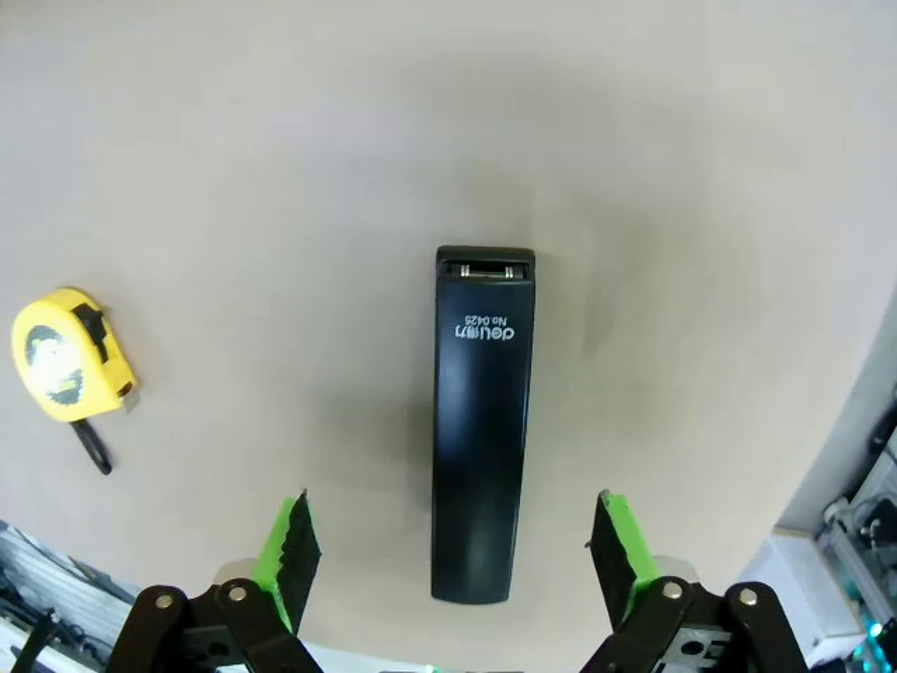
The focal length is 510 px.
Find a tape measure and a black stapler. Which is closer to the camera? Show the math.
Tape measure: pixel (63, 358), depth ≈ 17.1 cm
Black stapler: pixel (484, 435), depth ≈ 14.6 cm
Depths: 14.6 < 17.1
Closer to the camera: black stapler
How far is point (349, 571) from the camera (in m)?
0.24
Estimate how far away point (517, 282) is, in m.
0.14
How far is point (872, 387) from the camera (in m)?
1.19
